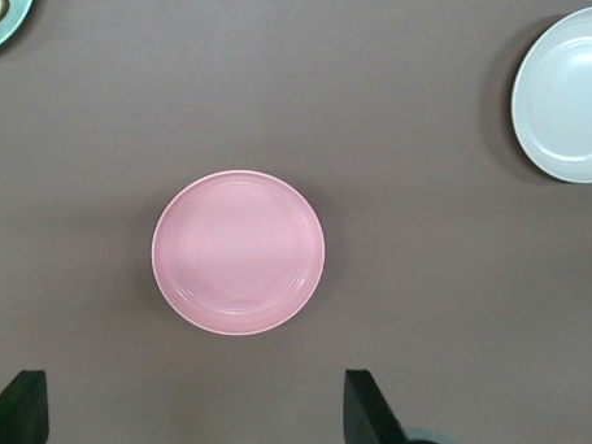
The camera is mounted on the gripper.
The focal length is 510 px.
For this frame, decide whether the end effector is aligned with the pink plate at (238,240) to within 2 centimeters.
Options: No | Yes
No
how far forward along the gripper's axis is the pink plate at (238,240) relative to the finger tips
Options: 43 centimeters | 77 centimeters | 247 centimeters | 138 centimeters
43 centimeters
